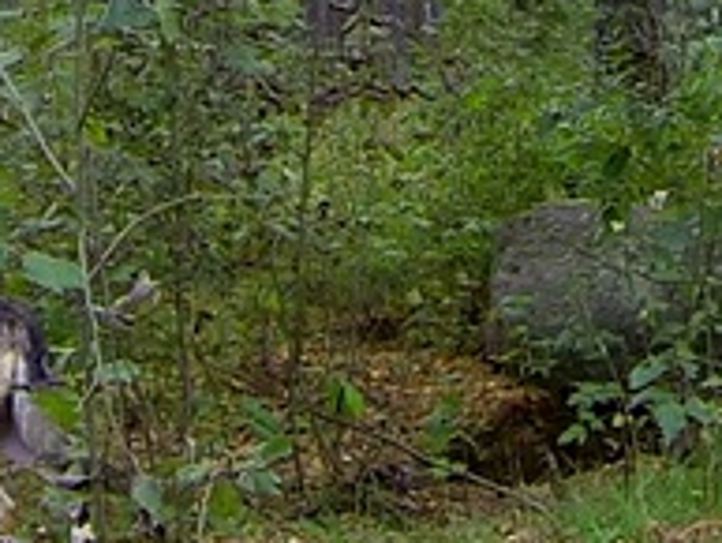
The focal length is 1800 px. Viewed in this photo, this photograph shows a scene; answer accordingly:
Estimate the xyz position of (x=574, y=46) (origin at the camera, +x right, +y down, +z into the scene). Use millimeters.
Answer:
(1246, -1313, 10563)

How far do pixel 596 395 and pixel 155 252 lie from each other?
2.13 m

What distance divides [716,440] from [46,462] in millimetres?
2950

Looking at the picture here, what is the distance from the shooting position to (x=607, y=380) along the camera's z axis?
928 cm

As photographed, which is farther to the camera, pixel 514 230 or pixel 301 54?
pixel 514 230

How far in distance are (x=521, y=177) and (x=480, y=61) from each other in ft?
2.41

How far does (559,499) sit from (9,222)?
3885mm

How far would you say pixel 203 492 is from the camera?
3950mm

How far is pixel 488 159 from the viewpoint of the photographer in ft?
34.4

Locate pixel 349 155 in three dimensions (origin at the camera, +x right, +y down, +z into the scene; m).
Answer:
(-0.06, -0.58, 9.00)

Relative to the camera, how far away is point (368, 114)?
9308mm

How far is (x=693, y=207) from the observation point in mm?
8207

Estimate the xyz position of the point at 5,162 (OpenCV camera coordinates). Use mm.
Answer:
(-1132, -345, 5725)

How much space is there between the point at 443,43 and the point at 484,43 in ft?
1.61

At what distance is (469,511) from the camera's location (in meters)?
8.39

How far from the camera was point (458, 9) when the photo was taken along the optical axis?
1098 centimetres

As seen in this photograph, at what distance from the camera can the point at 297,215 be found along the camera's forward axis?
8.05 meters

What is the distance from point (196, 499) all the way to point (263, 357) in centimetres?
441

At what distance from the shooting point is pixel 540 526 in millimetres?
7233
